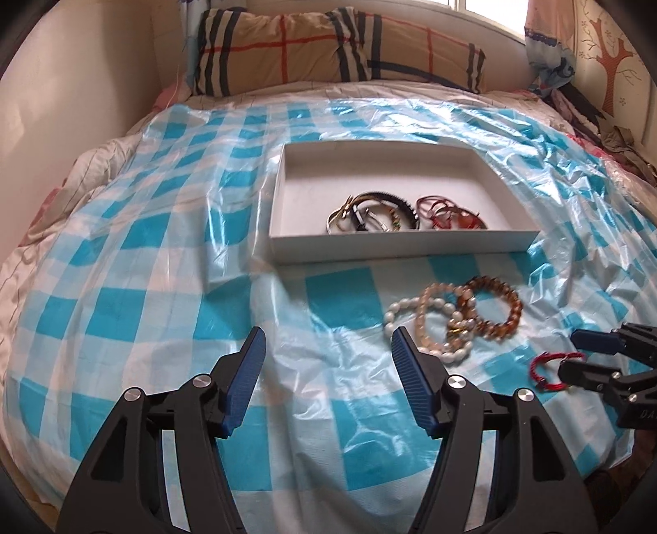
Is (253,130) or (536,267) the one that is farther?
(253,130)

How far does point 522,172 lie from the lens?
31.5 cm

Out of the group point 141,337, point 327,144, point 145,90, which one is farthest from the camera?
point 145,90

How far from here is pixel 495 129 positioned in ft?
1.593

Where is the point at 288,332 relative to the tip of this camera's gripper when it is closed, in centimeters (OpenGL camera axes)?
(-2.6, -0.9, -3.5)

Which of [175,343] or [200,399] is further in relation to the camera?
[175,343]

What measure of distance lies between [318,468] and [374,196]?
259 mm

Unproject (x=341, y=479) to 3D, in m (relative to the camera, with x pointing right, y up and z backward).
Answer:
(0.007, -0.103, -0.091)

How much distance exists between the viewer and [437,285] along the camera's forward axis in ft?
0.656

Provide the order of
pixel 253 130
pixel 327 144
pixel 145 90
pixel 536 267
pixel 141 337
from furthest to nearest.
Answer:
pixel 145 90
pixel 253 130
pixel 327 144
pixel 536 267
pixel 141 337

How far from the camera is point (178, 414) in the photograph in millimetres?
57

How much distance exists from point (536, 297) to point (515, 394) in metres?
0.193

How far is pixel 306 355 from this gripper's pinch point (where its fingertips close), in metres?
0.034

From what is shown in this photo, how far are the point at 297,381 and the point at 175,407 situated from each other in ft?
0.272

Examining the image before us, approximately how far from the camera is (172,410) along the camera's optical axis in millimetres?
63

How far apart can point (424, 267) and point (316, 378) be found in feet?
0.460

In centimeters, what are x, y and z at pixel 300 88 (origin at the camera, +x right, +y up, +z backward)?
(-8.8, 60.0, -69.5)

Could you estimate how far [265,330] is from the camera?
162 millimetres

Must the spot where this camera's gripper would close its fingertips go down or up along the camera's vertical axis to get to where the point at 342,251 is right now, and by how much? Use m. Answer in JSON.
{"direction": "up", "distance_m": 0.049}

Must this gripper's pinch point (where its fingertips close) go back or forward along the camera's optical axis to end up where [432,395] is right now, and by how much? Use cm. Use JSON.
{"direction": "back", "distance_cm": 6.0}

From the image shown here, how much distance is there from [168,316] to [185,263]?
0.204ft

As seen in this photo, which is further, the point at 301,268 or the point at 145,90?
the point at 145,90

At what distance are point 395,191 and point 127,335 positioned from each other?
0.323 metres

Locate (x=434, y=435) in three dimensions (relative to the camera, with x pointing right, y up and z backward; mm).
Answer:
(33, -52, -60)

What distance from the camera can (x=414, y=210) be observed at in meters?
0.255

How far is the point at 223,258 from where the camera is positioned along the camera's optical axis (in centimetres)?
23.1

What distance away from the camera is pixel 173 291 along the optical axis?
0.204 metres
